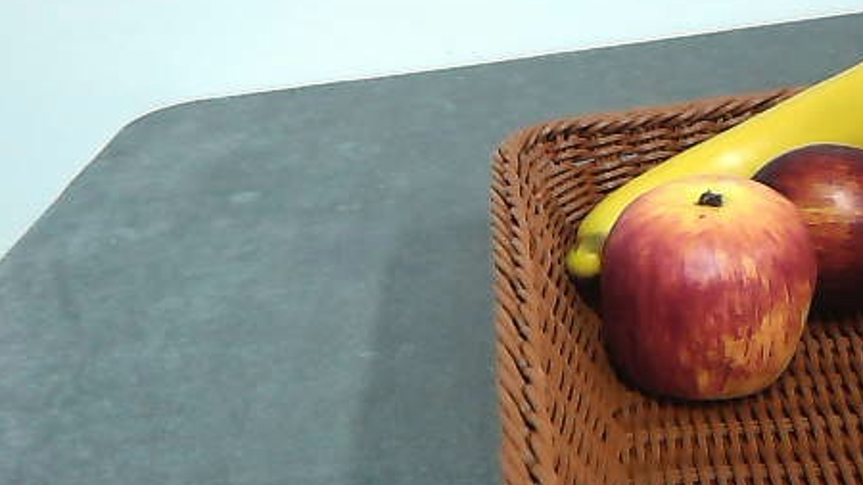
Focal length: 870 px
(1) Edge to edge, how wide is the red-yellow apple at (710, 269)? A rough figure will do.
Solution: 7cm
(2) depth from camera for the red-yellow apple at (710, 269)
A rough figure will do.
Solution: 27cm
